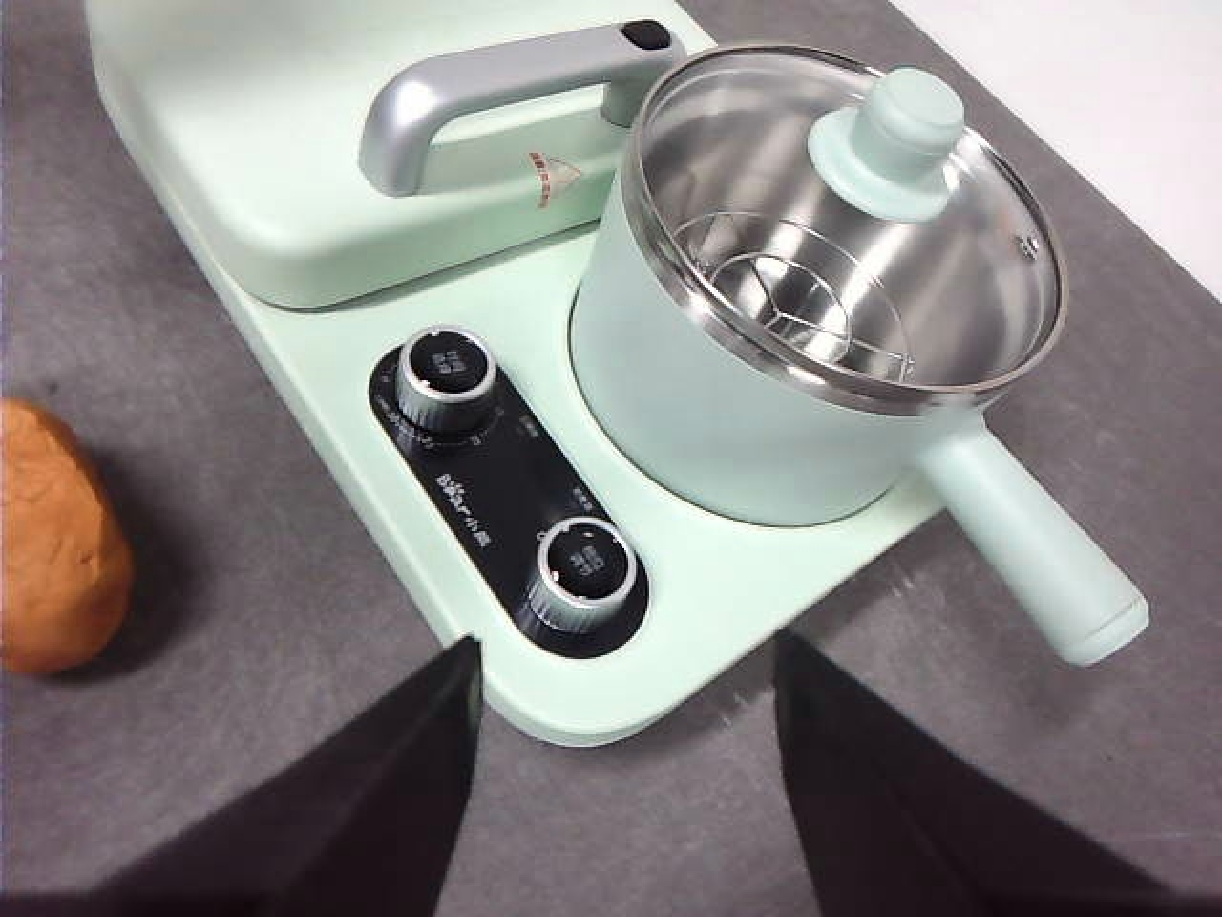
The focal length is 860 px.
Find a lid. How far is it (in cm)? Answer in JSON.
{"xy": [749, 182], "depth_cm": 34.7}
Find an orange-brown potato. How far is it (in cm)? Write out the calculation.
Location: (69, 572)
Opposite edges: (66, 668), (68, 427)
Size in the image = sqrt((68 - 66)^2 + (668 - 427)^2) = 241 px
Physical size: about 7.9 cm
Distance from the camera = focal length * physical size / size in the image = 860 * 7.9 / 241 = 28.2 cm
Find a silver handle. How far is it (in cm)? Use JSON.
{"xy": [443, 86], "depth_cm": 29.3}
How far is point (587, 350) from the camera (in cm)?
32.2
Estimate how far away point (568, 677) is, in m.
0.273
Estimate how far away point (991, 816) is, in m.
0.075
